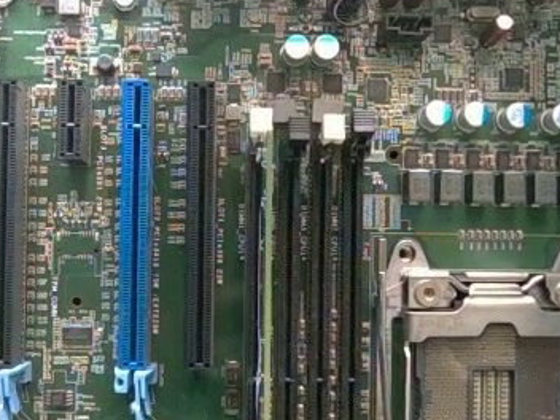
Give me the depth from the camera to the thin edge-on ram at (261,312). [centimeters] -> 20.2 cm
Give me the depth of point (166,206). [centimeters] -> 20.5 cm
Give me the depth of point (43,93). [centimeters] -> 20.4 cm
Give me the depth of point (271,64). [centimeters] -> 21.2 cm
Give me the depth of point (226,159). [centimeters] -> 20.8 cm
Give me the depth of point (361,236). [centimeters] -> 21.0 cm
